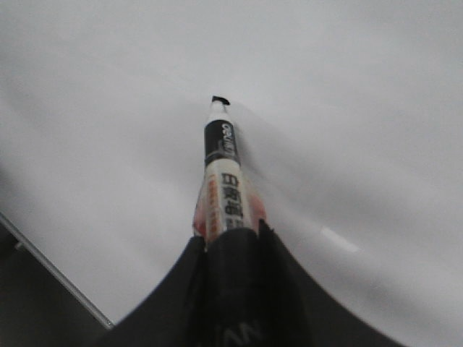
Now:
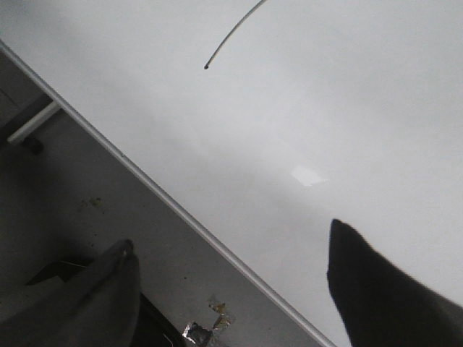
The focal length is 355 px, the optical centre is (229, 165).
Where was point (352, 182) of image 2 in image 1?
out of view
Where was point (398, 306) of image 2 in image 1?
on the gripper
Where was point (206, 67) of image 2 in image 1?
hidden
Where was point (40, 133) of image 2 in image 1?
hidden
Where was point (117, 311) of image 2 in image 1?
on the gripper
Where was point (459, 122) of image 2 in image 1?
out of view
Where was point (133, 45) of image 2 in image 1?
[95, 201]
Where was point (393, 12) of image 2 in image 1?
out of view
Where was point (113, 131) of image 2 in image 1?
[89, 291]
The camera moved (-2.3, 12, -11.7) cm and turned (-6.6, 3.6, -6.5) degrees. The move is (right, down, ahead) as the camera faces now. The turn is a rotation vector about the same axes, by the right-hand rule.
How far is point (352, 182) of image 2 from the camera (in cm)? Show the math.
Match in image 1: out of view, so can't triangulate
Estimated depth ≈ 32.9 cm
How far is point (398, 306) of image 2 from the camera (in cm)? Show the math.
Match in image 1: it moves with the camera, so can't triangulate
Estimated depth ≈ 7.3 cm
